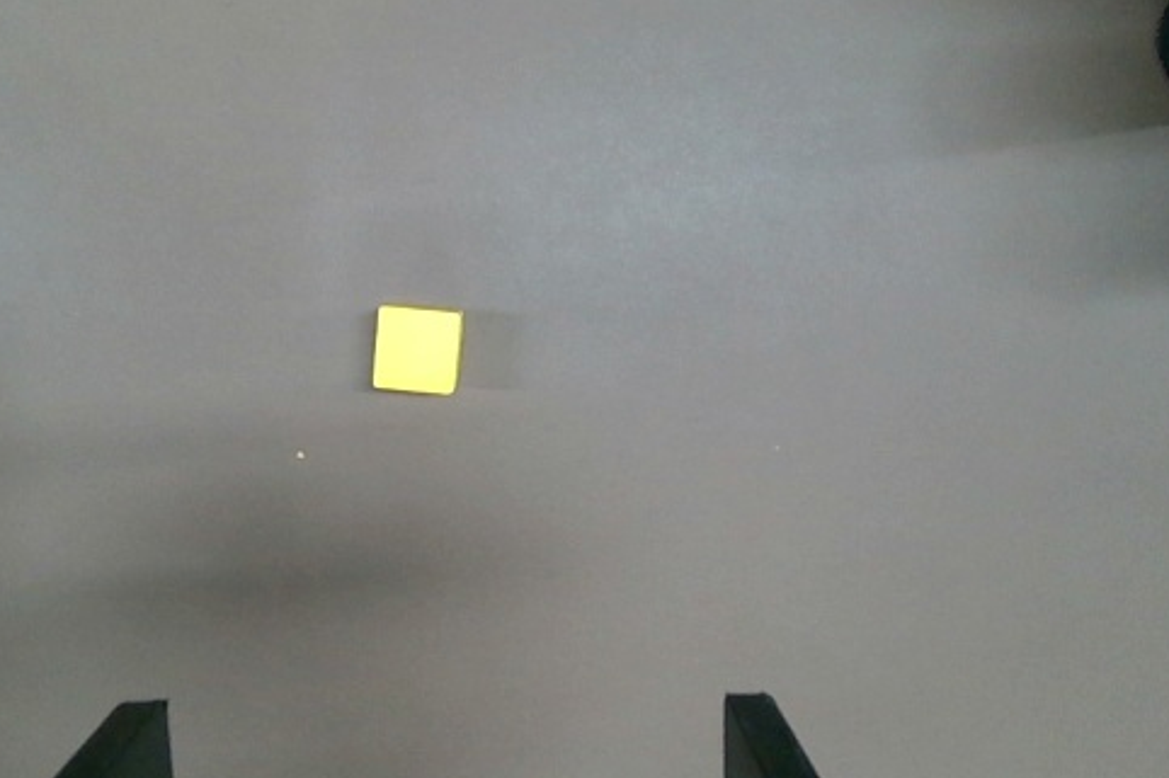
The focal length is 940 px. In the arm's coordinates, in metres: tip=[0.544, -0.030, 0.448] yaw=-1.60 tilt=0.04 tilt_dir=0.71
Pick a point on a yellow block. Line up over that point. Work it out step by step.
Yellow block: pixel (418, 347)
Where the gripper would land: (508, 406)
Offset right in the picture ≈ -0.050 m
Offset up in the picture ≈ 0.043 m
Picture right, in the arm's axes = (cos(yaw), sin(yaw)) = (cos(-1.60), sin(-1.60)) = (-0.029, -1.000)
Picture up, in the arm's axes = (-sin(yaw), cos(yaw)) = (1.000, -0.029)
Move = offset right × picture right + offset up × picture up = -0.050 × (-0.029, -1.000) + 0.043 × (1.000, -0.029) = (0.044, 0.049) m
Goal = tip + move = (0.544, -0.030) + (0.044, 0.049) = (0.588, 0.019) m
Length of the move = √(0.044² + 0.049²) = 0.066 m
Lined up before moving (within 0.02 m)? 0.066 ≥ 0.02, so no
